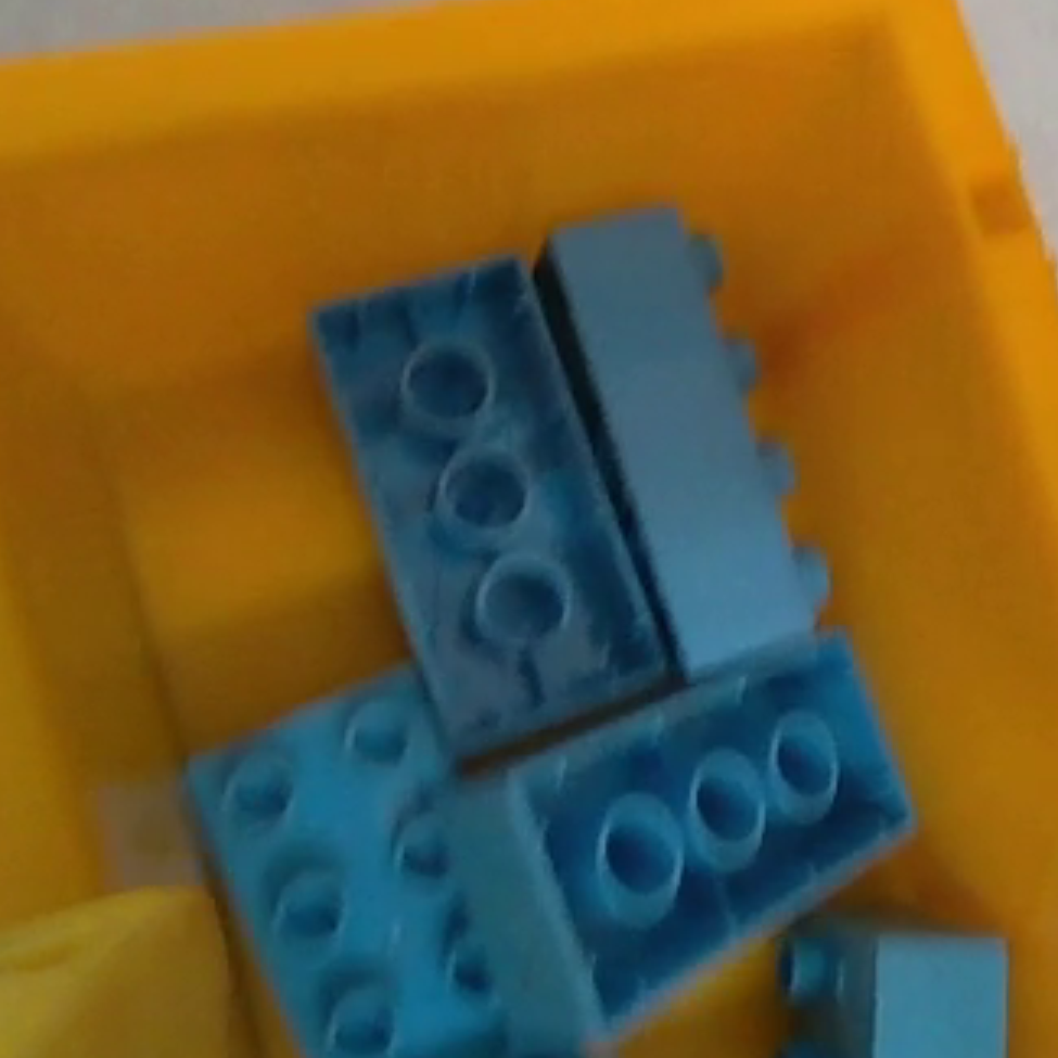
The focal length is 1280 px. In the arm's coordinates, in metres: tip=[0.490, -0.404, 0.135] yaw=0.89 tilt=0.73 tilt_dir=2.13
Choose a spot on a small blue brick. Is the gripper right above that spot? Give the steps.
Small blue brick: pixel (909, 1053)
Where the gripper would land: (543, 886)
Offset right in the image ≈ 0.052 m
Offset up in the image ≈ -0.024 m
Image right, in the arm's axes = (cos(yaw), sin(yaw)) = (cos(0.89), sin(0.89)) = (0.629, 0.777)
Image up, in the arm's axes = (-sin(yaw), cos(yaw)) = (-0.777, 0.629)
Move = offset right × image right + offset up × image up = 0.052 × (0.629, 0.777) + (-0.024) × (-0.777, 0.629) = (0.051, 0.025) m
New position = tip + move = (0.490, -0.404) + (0.051, 0.025) = (0.541, -0.379) m
Distance to move = √(0.051² + 0.025²) = 0.057 m
Lined up (within 0.02 m)? 0.057 ≥ 0.02, so no
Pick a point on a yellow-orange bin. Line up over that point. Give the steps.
Yellow-orange bin: pixel (1040, 389)
Where the gripper would land: (543, 886)
Offset right in the image ≈ 0.050 m
Offset up in the image ≈ 0.054 m
Image right, in the arm's axes = (cos(yaw), sin(yaw)) = (cos(0.89), sin(0.89)) = (0.629, 0.777)
Image up, in the arm's axes = (-sin(yaw), cos(yaw)) = (-0.777, 0.629)
Move = offset right × image right + offset up × image up = 0.050 × (0.629, 0.777) + 0.054 × (-0.777, 0.629) = (-0.011, 0.073) m
New position = tip + move = (0.490, -0.404) + (-0.011, 0.073) = (0.479, -0.331) m
Distance to move = √((-0.011)² + 0.073²) = 0.074 m
Lined up already (within 0.02 m)? 0.074 ≥ 0.02, so no
